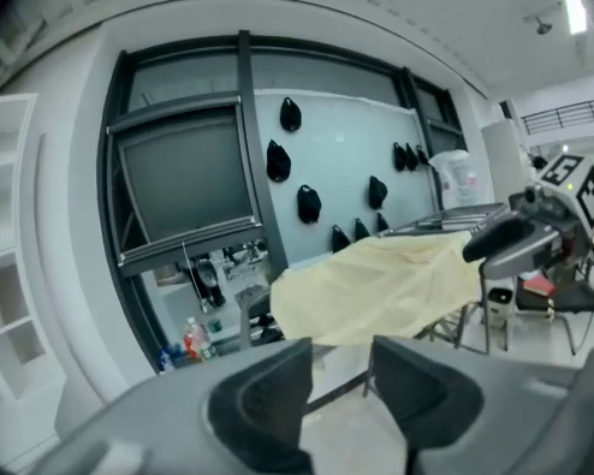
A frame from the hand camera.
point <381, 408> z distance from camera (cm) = 64.3
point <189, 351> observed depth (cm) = 91.3
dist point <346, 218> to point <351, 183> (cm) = 26.5
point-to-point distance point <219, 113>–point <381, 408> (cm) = 190.9
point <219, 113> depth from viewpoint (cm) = 100.8
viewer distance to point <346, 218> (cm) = 124.0
